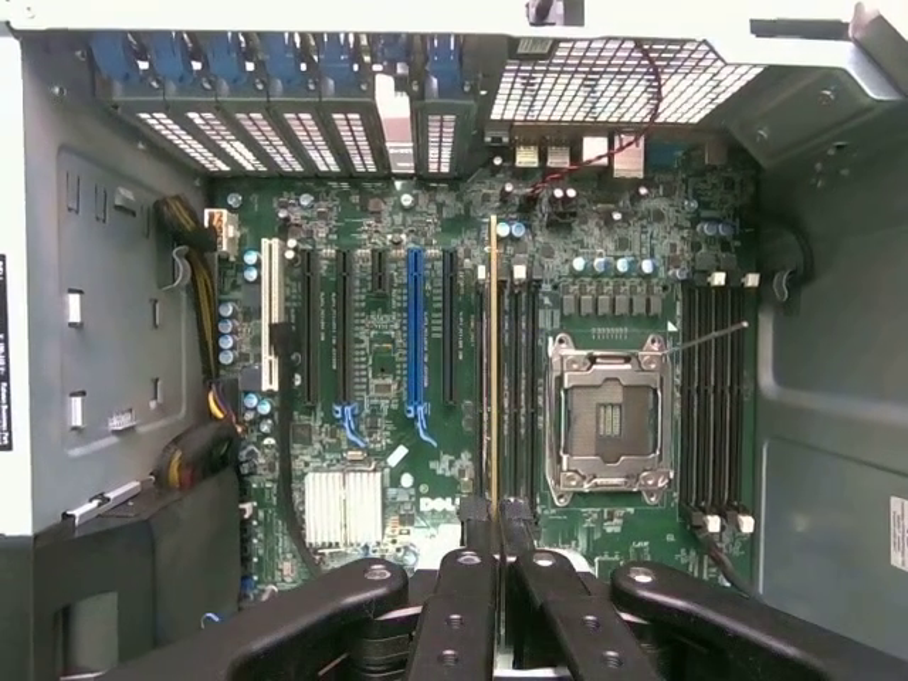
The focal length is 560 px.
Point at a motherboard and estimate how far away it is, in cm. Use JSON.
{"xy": [590, 268], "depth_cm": 33.2}
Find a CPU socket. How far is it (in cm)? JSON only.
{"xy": [606, 396], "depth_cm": 33.2}
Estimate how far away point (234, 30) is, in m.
0.18
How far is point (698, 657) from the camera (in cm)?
9.1
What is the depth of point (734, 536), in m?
0.34
